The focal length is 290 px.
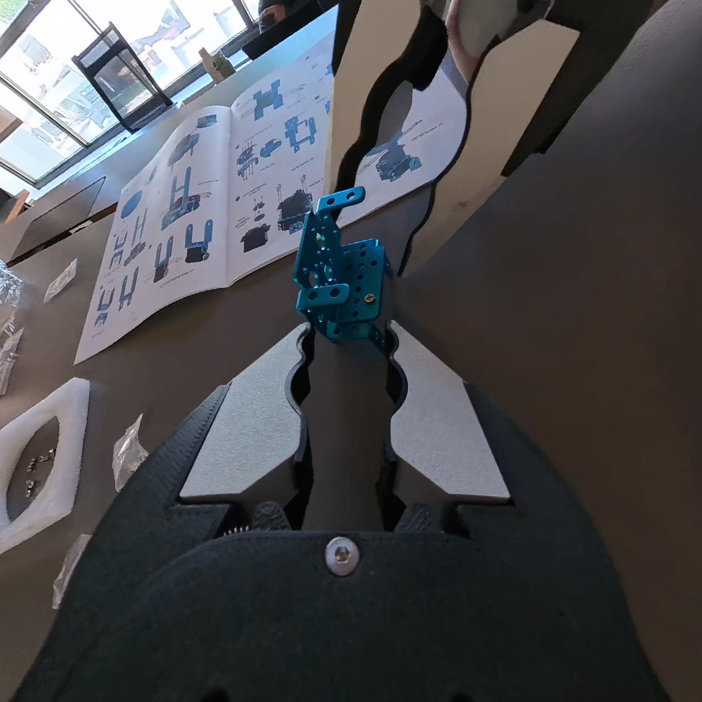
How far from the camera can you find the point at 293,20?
1.003 m

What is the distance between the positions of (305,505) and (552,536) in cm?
11.8

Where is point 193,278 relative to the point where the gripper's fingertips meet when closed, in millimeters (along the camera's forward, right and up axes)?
(94, -131, 46)

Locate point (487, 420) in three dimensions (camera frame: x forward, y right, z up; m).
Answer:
(0.081, 0.037, -0.019)

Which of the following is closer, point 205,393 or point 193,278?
point 205,393

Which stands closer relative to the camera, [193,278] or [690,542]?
[690,542]

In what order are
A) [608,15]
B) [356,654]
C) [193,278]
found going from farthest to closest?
[193,278] > [608,15] > [356,654]

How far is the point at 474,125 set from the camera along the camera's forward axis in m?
0.113

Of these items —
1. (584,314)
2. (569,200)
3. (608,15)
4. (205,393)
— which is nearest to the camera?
(608,15)

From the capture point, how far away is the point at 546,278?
0.455 ft

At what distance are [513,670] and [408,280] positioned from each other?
0.512 ft

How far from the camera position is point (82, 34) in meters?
2.578

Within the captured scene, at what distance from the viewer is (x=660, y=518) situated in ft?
0.317

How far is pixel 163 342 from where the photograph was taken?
0.250 m

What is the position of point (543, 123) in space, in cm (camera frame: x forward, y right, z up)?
(10.4, 6.8, 8.0)

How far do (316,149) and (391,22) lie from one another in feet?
0.529

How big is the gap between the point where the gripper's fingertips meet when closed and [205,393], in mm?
124

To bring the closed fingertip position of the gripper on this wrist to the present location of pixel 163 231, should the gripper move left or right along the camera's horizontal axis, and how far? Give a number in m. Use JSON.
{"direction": "left", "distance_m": 0.188}

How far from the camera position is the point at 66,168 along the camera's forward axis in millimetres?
3649

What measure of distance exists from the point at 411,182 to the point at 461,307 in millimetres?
101

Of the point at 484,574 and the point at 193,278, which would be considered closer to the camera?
the point at 484,574

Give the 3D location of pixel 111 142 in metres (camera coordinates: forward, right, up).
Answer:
(3.291, -2.678, 2.327)

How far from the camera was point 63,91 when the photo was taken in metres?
2.958

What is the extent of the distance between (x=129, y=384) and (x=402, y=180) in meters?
0.269

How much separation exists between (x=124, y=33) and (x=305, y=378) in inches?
166.34

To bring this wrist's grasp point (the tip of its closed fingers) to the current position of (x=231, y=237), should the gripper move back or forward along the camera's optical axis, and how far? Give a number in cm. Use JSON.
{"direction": "forward", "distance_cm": 10.6}

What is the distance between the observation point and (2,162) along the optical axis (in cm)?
357.6
